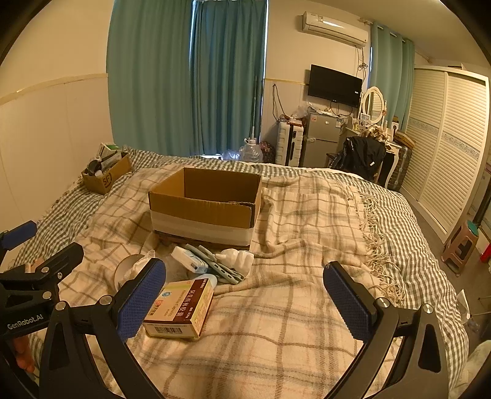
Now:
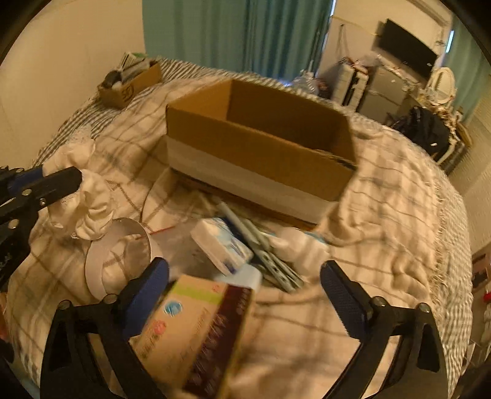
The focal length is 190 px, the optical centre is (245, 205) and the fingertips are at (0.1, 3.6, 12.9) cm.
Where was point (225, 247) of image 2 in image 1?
[190, 257]
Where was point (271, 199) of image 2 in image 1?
[214, 236]
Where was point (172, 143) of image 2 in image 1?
[154, 214]
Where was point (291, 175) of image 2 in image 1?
[221, 219]
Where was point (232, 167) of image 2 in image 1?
[189, 222]
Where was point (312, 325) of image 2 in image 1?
[249, 295]
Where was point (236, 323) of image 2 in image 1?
[200, 291]
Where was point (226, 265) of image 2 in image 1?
[192, 266]
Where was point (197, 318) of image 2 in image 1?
[179, 294]
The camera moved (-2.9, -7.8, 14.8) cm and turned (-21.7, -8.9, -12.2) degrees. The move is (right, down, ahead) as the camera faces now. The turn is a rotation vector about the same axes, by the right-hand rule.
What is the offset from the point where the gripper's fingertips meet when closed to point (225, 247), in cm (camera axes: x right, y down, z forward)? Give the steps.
Match in image 1: (190, 257)
Lens distortion: small
Without the rotation = (190, 257) rotated by (21.7, 8.9, 12.2) degrees = (220, 175)
Parallax in y = 175 - 247 = -72 px
Pixels from centre = 175 - 205 = -30 px
Depth = (focal length * move down - pixels from centre * move ahead) / parallax = (190 * (-7.8) - (-30) * 14.8) / (-72) = (-1482 - (-444)) / (-72) = -1038 / (-72) = 14.4 cm
Right of the camera = (x - centre x) * depth / focal length = (225 - 245) * 14.4 / 190 = -1.5 cm
Down from the camera = (y - centre y) * depth / focal length = (247 - 205) * 14.4 / 190 = 3.2 cm
From the fingertips = (right, down, depth) - fingertips = (-1.5, 3.2, 14.4) - (0.1, 3.6, 12.9) = (-1.6, -0.4, 1.5) cm
Would the fingertips close on that exact spot? no
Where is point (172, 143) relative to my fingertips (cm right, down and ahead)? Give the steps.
Match in image 1: (154, 214)
Lens distortion: too large to triangulate
Depth by eye: about 21.1 cm
Right of the camera: about -8.9 cm
Down from the camera: about -7.6 cm
From the fingertips = (right, down, depth) - fingertips = (-8.9, -7.6, 21.1) - (0.1, 3.6, 12.9) = (-9.0, -11.2, 8.2) cm
Would the fingertips close on that exact spot? no
